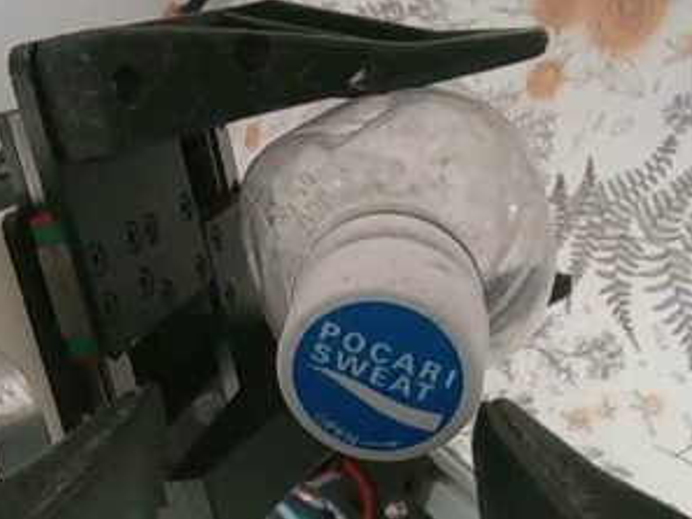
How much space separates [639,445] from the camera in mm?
427

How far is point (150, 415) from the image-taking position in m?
0.137

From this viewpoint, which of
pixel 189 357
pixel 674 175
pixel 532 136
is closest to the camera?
pixel 189 357

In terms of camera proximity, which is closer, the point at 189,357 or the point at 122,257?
the point at 122,257

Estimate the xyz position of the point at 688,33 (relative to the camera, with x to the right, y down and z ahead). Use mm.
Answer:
(153, -101, 414)

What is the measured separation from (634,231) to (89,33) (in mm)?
328

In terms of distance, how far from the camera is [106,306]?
0.578 ft

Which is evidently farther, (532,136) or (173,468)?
(532,136)

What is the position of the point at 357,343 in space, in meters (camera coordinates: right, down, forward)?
(0.002, 0.011, 0.125)

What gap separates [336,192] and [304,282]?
0.032m

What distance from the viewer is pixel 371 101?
187 millimetres

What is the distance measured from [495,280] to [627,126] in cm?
30.1

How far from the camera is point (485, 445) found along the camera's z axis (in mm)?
136

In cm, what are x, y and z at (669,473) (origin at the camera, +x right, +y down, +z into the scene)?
(14.7, 9.7, 41.4)

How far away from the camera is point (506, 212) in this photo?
164mm

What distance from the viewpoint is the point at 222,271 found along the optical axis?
8.67 inches

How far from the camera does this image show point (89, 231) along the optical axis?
17.1cm

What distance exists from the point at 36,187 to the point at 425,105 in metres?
0.076

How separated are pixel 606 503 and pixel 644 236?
35.3 centimetres

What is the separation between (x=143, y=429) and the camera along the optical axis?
0.131 meters

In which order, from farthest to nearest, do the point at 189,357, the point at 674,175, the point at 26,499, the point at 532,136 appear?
the point at 532,136
the point at 674,175
the point at 189,357
the point at 26,499

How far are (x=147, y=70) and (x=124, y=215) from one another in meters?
0.030

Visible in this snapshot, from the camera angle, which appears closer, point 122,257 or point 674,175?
point 122,257
